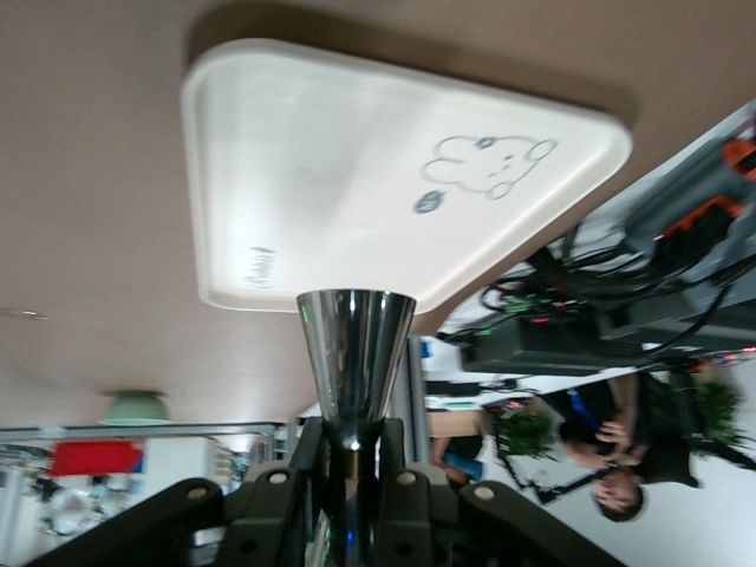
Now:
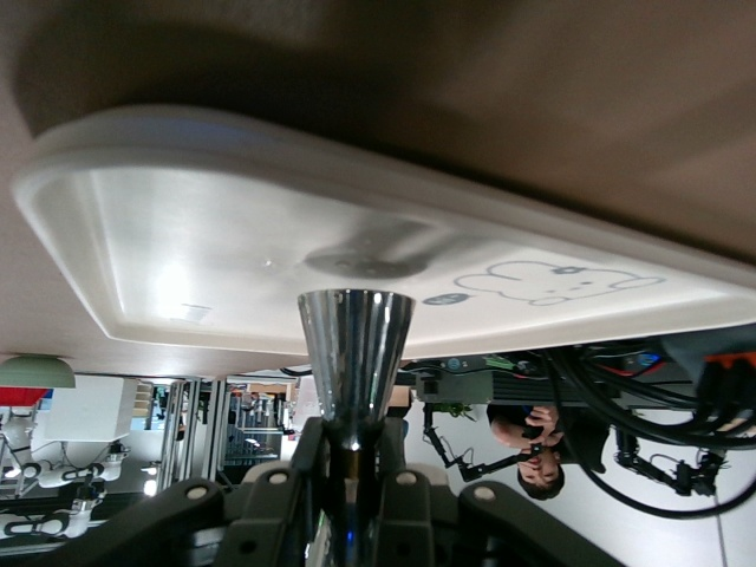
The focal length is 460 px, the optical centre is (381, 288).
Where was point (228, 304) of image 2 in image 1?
[282, 238]
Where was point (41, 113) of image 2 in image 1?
[188, 62]
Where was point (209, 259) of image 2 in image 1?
[265, 170]
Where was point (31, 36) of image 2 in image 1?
[191, 18]
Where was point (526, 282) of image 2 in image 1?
[468, 165]
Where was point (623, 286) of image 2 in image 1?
[535, 157]
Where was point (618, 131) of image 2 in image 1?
[437, 16]
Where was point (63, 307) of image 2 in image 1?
[169, 281]
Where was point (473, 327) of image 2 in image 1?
[468, 249]
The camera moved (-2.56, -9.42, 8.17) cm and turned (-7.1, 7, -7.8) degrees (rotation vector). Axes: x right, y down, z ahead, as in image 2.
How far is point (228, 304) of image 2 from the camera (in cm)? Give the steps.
Same point in image 1: (282, 238)
Lens distortion: small
Without the rotation = (282, 238) rotated by (7.1, -7, 7.8) degrees = (231, 159)
Disparity in y = 159 − 304 = -145 px
Pixels from centre = 159 − 288 = -129 px
Depth = (focal length × move down − pixels from centre × move ahead) ÷ disparity = (460 × (-9.42) − (-129) × 8.17) ÷ (-145) = (-4333.2 − (-1053.93)) ÷ (-145) = -3279.27 ÷ (-145) = 22.6 cm
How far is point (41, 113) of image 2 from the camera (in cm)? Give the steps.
Same point in image 1: (188, 62)
Lens distortion: small
Without the rotation = (188, 62) rotated by (7.1, -7, 7.8) degrees = (141, -63)
Disparity in y = -63 − 113 = -176 px
Pixels from centre = -63 − 288 = -351 px
Depth = (focal length × move down − pixels from centre × move ahead) ÷ disparity = (460 × (-9.42) − (-351) × 8.17) ÷ (-176) = (-4333.2 − (-2867.67)) ÷ (-176) = -1465.53 ÷ (-176) = 8.3 cm
